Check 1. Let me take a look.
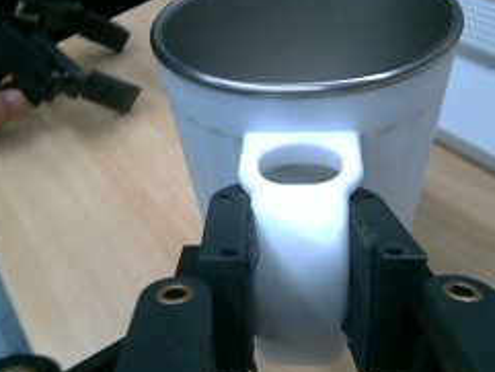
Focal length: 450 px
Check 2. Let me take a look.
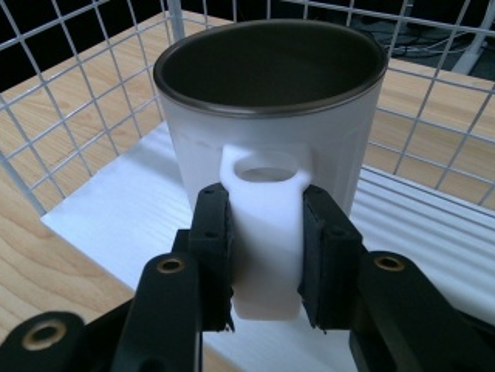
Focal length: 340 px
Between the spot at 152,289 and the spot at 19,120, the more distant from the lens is the spot at 19,120.
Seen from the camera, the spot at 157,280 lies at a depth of 63 mm.
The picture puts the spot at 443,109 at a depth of 300 mm.
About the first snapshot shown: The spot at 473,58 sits 315 mm from the camera.
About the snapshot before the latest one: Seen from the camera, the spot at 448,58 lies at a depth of 107 mm.
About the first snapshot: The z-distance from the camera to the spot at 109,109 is 358 mm.
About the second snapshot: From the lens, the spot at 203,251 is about 71 mm away.
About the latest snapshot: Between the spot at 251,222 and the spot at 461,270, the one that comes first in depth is the spot at 251,222.
